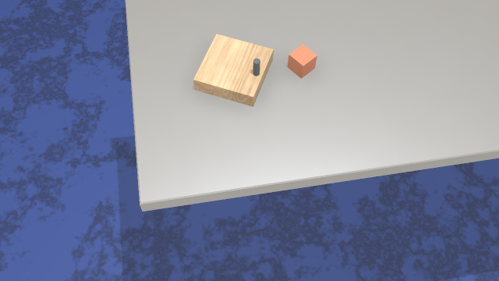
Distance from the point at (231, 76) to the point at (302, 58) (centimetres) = 12.4 cm
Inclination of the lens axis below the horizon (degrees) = 59°
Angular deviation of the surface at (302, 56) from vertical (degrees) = 90°
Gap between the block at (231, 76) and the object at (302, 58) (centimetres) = 2.9 cm
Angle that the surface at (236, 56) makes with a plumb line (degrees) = 90°
